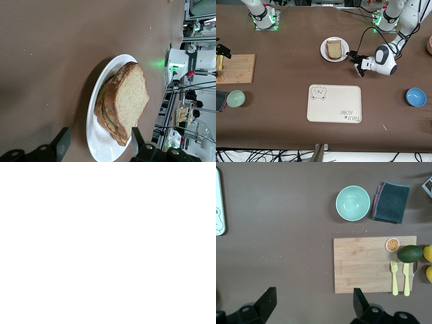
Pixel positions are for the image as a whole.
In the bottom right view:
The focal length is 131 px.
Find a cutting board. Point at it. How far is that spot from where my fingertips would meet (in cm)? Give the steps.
Where the fingertips would meet: pixel (316, 291), depth ≈ 16.4 cm
Cutting board: pixel (364, 263), depth ≈ 53.3 cm
Ahead = object depth - fingertip depth = 53.3 - 16.4 = 36.9 cm
Right of the fingertips ≈ 17.2 cm
Down from the fingertips ≈ 2.1 cm
Total distance = √(ahead² + right² + down²) = √(36.9² + 17.2² + 2.1²) = 40.8 cm
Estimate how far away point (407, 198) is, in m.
0.501
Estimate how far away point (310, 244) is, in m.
0.539
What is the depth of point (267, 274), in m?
0.565
